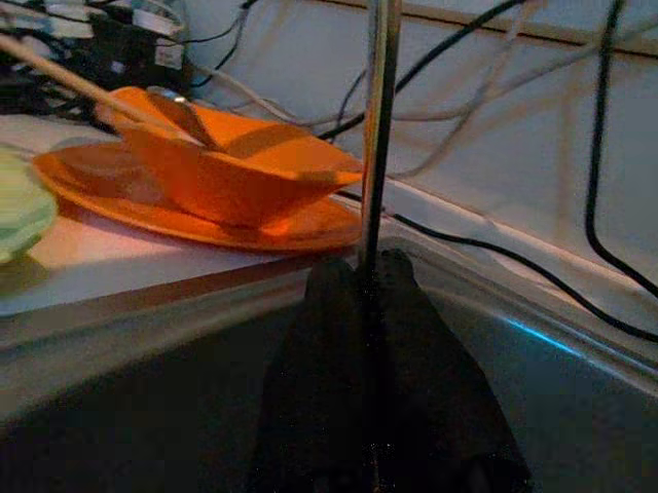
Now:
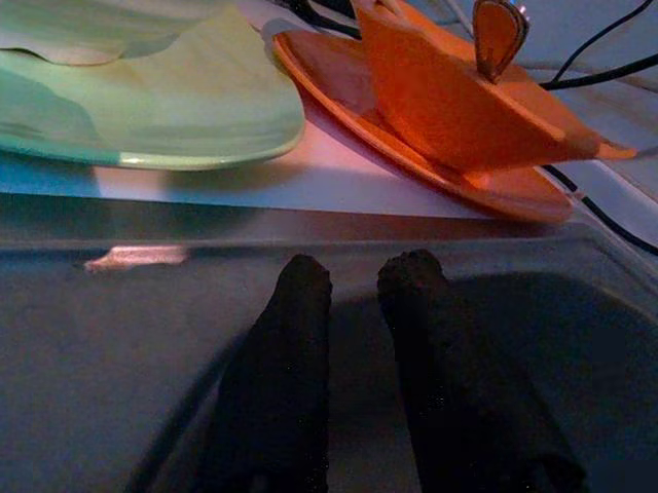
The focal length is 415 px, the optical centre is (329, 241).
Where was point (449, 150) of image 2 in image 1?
[232, 212]
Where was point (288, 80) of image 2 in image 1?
[48, 195]
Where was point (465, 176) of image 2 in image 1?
[261, 228]
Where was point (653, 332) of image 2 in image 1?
[458, 306]
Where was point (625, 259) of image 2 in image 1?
[432, 254]
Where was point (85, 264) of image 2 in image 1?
out of view
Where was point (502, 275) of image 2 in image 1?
[300, 302]
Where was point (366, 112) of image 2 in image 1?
[154, 201]
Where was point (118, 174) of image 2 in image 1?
out of view
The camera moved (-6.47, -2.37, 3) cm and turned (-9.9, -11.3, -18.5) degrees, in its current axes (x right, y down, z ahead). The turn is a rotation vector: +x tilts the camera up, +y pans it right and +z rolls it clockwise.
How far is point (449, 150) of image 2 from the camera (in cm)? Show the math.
In image 1: (232, 212)
Lens distortion: small
Corrected for the turn = (232, 212) rotated by (9.9, 11.3, 18.5) degrees = (338, 124)
Disparity in x = 338 - 449 = -111 px
Pixels from centre = 338 - 329 = 9 px
Depth = (focal length × move right - pixels from centre × move ahead) / disparity = (415 × (-6.47) - 9 × 3) / (-111) = (-2685.05 - 27) / (-111) = -2712.05 / (-111) = 24.4 cm
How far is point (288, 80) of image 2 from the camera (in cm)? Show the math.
In image 1: (48, 195)
Lens distortion: small
Corrected for the turn = (48, 195) rotated by (9.9, 11.3, 18.5) degrees = (181, 59)
Disparity in x = 181 - 288 = -107 px
Pixels from centre = 181 - 329 = -148 px
Depth = (focal length × move right - pixels from centre × move ahead) / disparity = (415 × (-6.47) - (-148) × 3) / (-107) = (-2685.05 - (-444)) / (-107) = -2241.05 / (-107) = 20.9 cm
